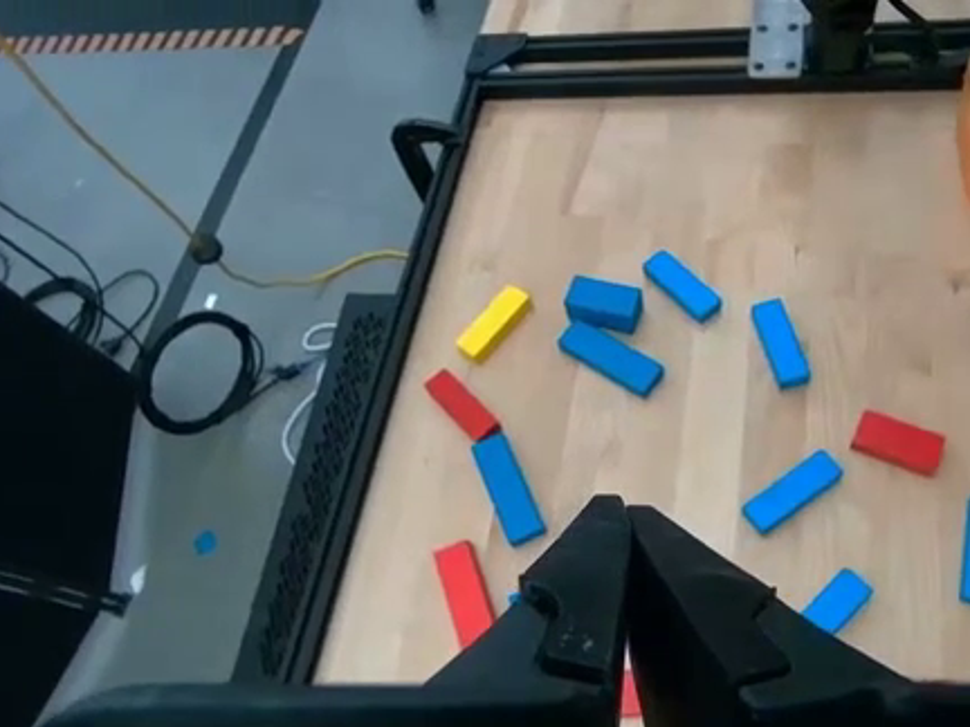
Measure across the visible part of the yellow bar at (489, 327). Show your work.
Real size ≈ 7.7 cm
Edge pixels: (465, 355), (522, 291)
Size in the image = √((522 − 465)² + (355 − 291)²) = 86 px
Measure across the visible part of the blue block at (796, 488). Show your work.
Real size ≈ 7.6 cm
Edge pixels: (751, 521), (833, 462)
Size in the image = √((833 − 751)² + (521 − 462)²) = 101 px
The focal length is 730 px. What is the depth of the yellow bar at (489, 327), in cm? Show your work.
Distance from the camera = focal length × real size ÷ size in the image = 730 × 7.7 ÷ 86 = 65.4 cm
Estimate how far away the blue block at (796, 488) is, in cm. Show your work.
Distance from the camera = focal length × real size ÷ size in the image = 730 × 7.6 ÷ 101 = 54.9 cm
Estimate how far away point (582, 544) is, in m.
0.089
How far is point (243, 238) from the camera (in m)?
1.936
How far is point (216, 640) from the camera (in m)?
1.460
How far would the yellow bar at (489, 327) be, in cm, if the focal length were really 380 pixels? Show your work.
Distance from the camera = focal length × real size ÷ size in the image = 380 × 7.7 ÷ 86 = 34.0 cm
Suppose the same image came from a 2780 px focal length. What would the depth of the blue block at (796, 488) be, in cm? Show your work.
Distance from the camera = focal length × real size ÷ size in the image = 2780 × 7.6 ÷ 101 = 209.2 cm
